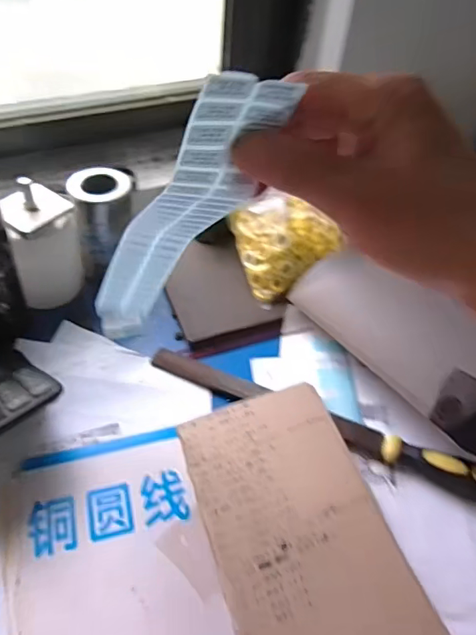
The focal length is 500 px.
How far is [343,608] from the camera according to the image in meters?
0.405

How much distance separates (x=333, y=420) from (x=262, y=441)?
0.075m

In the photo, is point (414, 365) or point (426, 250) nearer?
point (426, 250)

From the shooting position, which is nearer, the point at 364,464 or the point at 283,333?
the point at 364,464

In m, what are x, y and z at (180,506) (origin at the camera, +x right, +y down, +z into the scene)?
(-0.051, 0.164, 0.454)

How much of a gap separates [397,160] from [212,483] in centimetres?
35.4

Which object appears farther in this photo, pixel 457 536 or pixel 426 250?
pixel 457 536

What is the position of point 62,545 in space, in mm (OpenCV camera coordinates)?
(-145, 186, 425)

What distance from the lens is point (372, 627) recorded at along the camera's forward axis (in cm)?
39.5

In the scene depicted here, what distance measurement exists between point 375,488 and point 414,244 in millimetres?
341

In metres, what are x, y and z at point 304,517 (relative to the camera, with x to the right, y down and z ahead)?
(0.056, 0.169, 0.449)

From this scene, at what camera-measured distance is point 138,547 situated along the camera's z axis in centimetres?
43.2

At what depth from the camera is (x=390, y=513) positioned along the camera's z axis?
47.2 centimetres

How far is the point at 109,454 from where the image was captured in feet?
1.590

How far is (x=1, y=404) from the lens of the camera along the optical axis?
441mm

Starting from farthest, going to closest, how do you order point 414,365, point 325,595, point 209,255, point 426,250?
point 209,255 → point 414,365 → point 325,595 → point 426,250

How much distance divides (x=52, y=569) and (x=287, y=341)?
1.052 feet

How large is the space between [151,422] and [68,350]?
13.3 centimetres

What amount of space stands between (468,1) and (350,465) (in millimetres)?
1187

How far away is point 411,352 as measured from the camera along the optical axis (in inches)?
21.79

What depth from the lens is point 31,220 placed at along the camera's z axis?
531 millimetres

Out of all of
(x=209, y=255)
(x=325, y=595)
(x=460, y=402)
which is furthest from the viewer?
(x=209, y=255)

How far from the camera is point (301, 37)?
730 mm
